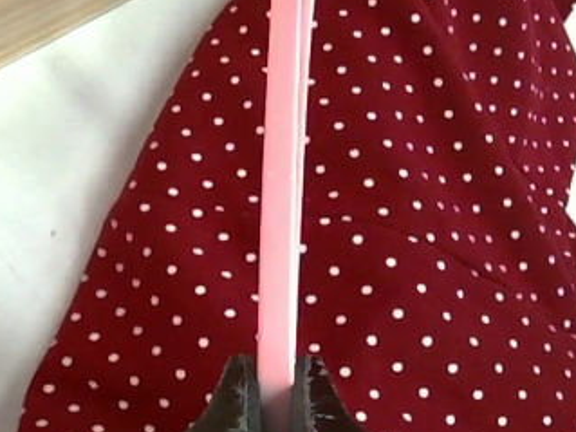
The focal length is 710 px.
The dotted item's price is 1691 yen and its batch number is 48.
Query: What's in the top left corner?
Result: A light brown, wood-like edge
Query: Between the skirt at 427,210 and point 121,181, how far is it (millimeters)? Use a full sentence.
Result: The estimated distance from the skirt at 427,210 to point 121,181 is 124 millimeters.
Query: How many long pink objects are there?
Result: One
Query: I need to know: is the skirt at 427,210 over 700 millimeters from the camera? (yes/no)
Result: No
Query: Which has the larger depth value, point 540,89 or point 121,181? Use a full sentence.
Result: Of point 540,89 and point 121,181, the one sitting further away is point 540,89.
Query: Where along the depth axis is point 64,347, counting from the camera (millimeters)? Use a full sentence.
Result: The z-distance from the camera to point 64,347 is 246 millimeters.
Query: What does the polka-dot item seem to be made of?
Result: Fabric
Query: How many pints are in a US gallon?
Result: There are 8 US pints in a US gallon.
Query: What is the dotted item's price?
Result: 1691 yen
